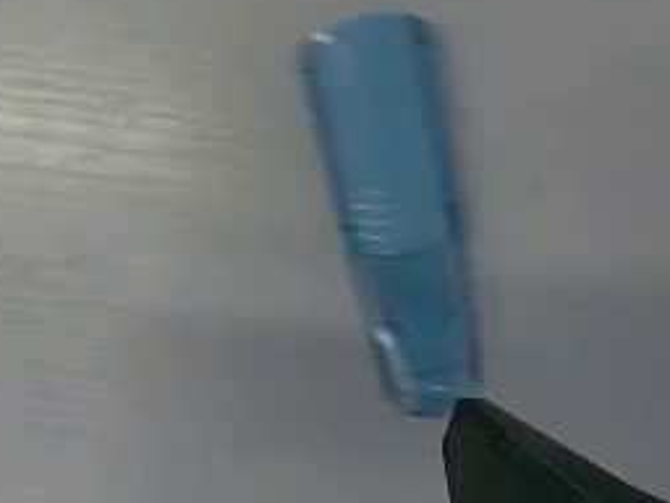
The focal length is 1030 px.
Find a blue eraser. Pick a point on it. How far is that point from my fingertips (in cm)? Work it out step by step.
Where the fingertips would meet: at (152, 421), depth ~ 14.9 cm
Blue eraser: at (370, 66), depth ~ 21.1 cm
Ahead = object depth - fingertip depth = 21.1 - 14.9 = 6.2 cm
Right of the fingertips ~ 4.2 cm
Down from the fingertips ~ -6.5 cm
Straight-line distance = sqrt(ahead**2 + right**2 + down**2) = sqrt(6.2**2 + 4.2**2 + (-6.5)**2) = 9.9 cm
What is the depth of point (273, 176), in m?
0.23
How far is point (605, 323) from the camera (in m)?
0.22
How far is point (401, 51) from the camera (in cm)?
20.9
